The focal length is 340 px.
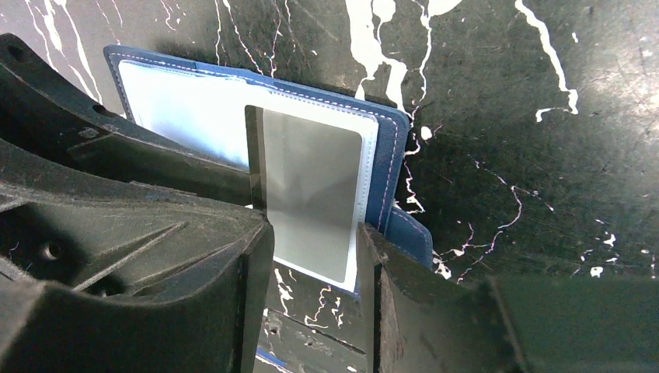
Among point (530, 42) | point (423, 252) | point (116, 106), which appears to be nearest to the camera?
point (530, 42)

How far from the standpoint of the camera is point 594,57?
8.6 centimetres

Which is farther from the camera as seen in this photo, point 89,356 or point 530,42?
point 530,42

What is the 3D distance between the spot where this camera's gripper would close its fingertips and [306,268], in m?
0.043

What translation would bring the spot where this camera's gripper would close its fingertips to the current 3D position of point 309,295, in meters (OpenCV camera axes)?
(-0.005, 0.047, 0.058)

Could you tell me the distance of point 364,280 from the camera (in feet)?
0.375

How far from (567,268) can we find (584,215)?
22 millimetres

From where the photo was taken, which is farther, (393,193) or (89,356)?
(393,193)

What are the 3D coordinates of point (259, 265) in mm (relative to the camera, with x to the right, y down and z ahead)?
(-25, 27, 121)

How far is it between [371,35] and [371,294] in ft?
0.275

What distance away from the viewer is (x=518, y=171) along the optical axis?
10.9 centimetres

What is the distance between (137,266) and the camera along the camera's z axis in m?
0.142

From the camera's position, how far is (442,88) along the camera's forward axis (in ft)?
0.357

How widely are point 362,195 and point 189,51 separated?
10.7cm

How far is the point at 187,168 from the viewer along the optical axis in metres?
0.156

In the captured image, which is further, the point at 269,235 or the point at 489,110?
the point at 269,235

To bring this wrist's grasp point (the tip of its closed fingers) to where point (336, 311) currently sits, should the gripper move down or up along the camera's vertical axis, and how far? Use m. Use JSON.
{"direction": "down", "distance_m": 0.055}

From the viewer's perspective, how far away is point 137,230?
13.1cm

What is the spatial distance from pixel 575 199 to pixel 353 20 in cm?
9.1

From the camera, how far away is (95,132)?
0.140 m

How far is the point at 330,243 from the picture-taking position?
0.538 feet

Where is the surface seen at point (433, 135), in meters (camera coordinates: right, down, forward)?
(0.036, -0.019, 0.118)

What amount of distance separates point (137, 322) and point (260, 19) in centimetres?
12.0

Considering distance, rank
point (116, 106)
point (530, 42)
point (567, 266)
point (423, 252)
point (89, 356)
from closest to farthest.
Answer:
1. point (89, 356)
2. point (530, 42)
3. point (567, 266)
4. point (423, 252)
5. point (116, 106)

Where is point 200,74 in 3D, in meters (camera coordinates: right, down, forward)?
(-0.059, -0.053, 0.153)

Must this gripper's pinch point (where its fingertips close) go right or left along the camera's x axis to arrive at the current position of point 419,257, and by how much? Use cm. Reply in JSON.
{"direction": "right", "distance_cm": 4.5}

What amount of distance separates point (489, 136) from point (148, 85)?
163 mm
